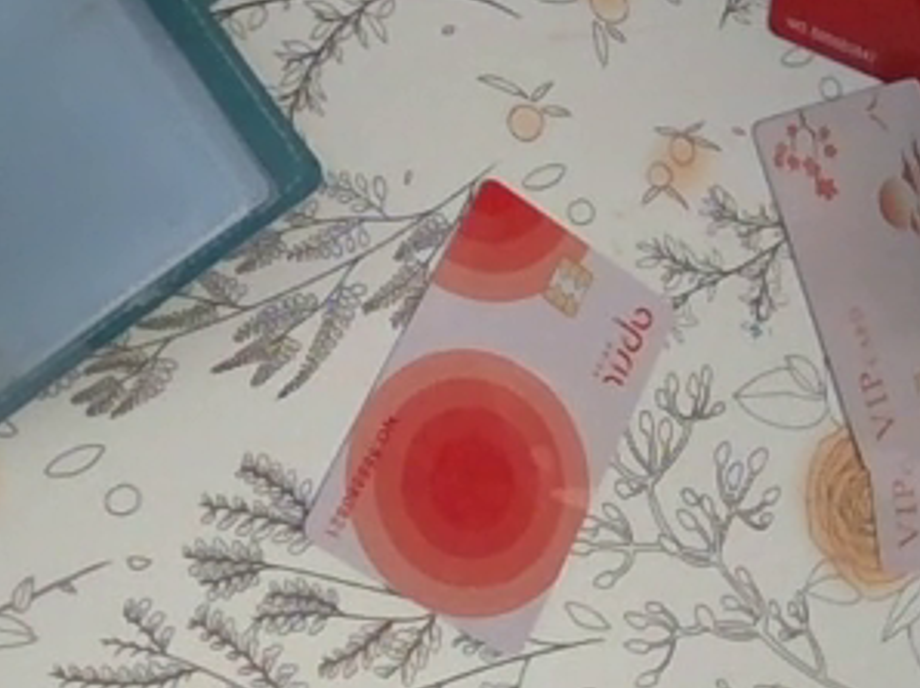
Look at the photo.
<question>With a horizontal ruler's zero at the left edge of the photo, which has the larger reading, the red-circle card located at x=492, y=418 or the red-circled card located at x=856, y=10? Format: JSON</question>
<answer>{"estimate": "the red-circled card"}</answer>
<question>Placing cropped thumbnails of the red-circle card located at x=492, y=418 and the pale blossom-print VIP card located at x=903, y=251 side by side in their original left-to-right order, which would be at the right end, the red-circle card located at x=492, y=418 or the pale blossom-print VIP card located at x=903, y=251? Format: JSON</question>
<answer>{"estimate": "the pale blossom-print VIP card"}</answer>
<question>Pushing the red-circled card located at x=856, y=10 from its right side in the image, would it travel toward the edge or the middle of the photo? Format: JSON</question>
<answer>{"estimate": "the middle"}</answer>
